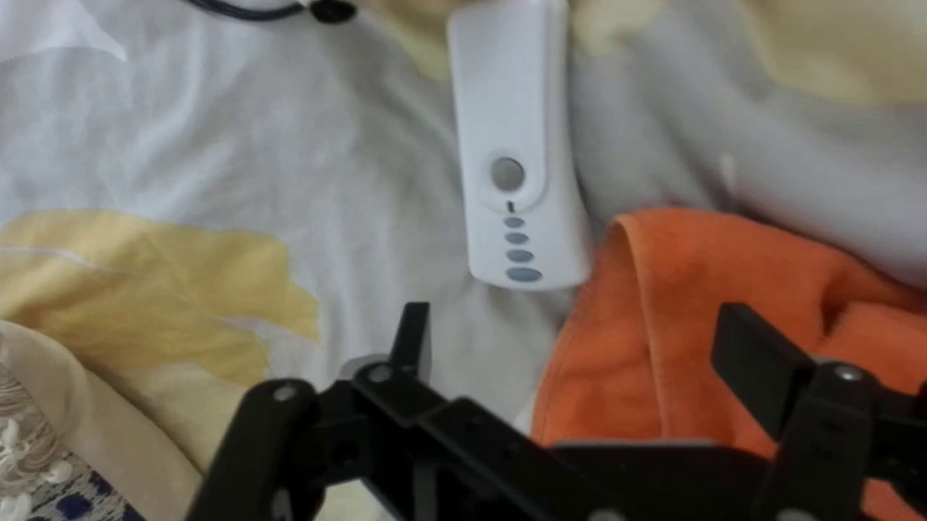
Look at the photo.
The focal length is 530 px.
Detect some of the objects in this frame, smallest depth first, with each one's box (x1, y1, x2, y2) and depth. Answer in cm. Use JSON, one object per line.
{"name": "white remote control", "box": [448, 0, 592, 290], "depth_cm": 25.1}
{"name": "orange towel", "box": [532, 209, 927, 521], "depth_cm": 25.9}
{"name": "cream fabric with tassels", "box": [0, 322, 201, 521], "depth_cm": 29.3}

